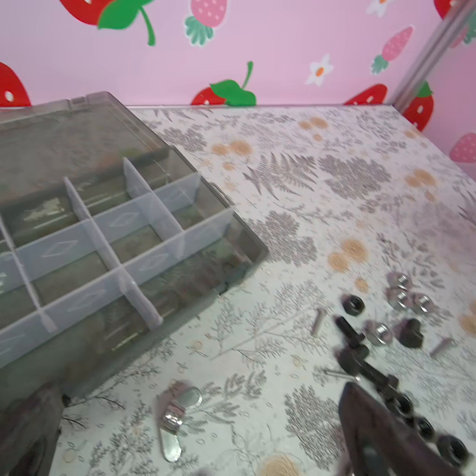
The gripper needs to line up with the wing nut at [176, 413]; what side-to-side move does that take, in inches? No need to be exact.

1 inch to the left

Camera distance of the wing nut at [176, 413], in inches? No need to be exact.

10 inches

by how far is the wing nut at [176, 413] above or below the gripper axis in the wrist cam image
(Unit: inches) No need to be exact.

6 inches down

